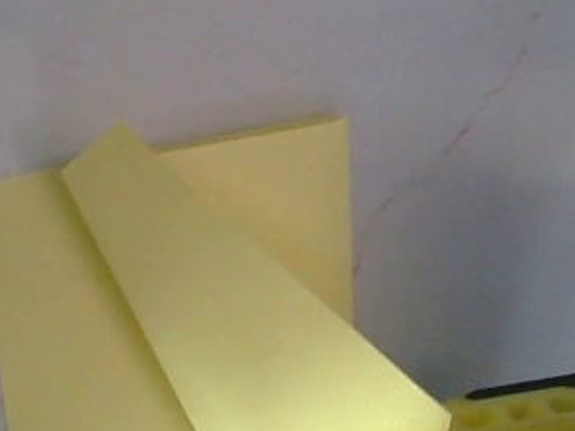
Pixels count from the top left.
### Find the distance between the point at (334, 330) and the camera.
Roughly 168 millimeters from the viewpoint.

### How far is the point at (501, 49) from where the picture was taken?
Estimated at 253 millimeters.

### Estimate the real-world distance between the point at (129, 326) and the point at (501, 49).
About 161 millimeters.

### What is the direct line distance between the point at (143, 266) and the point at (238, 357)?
30 millimeters

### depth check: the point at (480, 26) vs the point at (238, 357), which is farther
The point at (480, 26), it's more distant.

